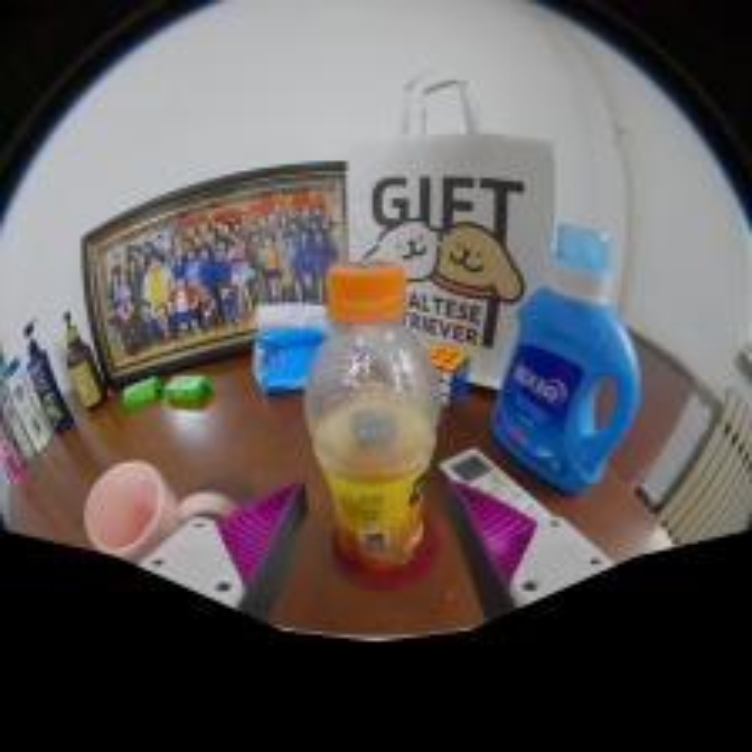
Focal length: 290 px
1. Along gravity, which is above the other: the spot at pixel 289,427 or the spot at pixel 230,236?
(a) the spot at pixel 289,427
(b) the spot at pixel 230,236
b
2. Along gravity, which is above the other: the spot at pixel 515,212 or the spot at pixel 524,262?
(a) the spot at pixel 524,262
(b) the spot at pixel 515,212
b
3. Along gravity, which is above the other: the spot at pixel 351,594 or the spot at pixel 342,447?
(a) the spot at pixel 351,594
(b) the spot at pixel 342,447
b
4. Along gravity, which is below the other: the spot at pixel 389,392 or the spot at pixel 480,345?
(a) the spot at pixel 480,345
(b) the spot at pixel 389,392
a
